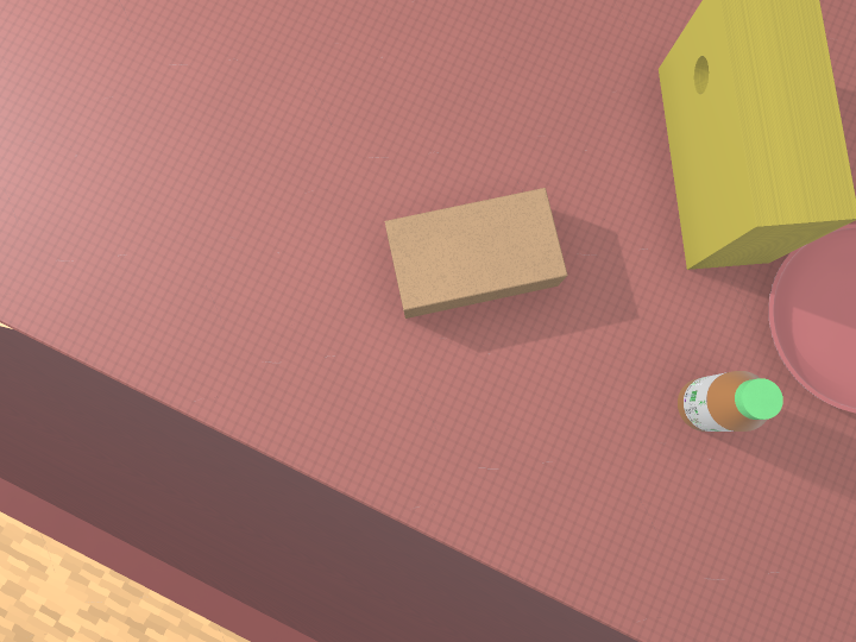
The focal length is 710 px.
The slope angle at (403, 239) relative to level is 0°.
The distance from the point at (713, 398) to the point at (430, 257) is 10.0 inches.
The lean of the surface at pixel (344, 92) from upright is 90°.
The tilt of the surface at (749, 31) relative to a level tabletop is 0°.
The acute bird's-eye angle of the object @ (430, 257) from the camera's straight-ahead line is 76°.
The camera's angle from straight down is 9°.
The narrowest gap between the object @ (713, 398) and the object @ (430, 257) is 5.6 inches.
